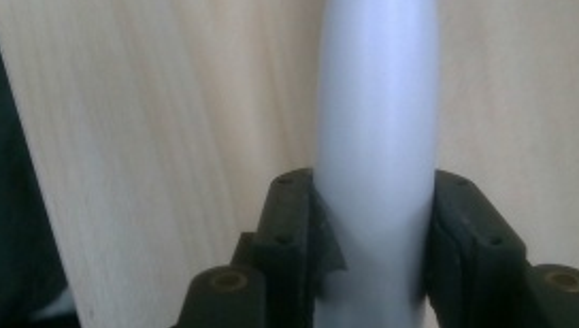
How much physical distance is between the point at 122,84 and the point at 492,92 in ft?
0.351

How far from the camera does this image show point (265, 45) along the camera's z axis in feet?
0.436

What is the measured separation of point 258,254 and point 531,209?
10.1cm

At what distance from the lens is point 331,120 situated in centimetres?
8.7

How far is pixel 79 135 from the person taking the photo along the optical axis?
5.41 inches

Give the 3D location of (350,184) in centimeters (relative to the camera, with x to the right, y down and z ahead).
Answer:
(1.1, 0.4, 8.5)

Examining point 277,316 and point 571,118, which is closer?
point 277,316

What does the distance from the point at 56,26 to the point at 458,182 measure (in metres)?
0.115

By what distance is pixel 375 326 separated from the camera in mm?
86

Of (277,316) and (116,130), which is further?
(116,130)

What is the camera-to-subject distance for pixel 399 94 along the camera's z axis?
0.082 meters

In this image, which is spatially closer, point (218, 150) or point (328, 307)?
point (328, 307)

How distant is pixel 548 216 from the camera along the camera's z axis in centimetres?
13.6

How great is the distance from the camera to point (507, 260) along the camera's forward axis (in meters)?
0.069

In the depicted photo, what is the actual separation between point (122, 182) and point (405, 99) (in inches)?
3.57

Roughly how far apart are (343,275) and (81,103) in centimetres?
9.3

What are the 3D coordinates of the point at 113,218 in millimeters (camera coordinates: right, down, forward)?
(-51, 16, 139)

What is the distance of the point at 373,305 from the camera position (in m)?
0.086

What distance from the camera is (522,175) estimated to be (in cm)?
13.5

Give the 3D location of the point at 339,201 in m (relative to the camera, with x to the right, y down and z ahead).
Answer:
(0.010, 0.007, 0.087)
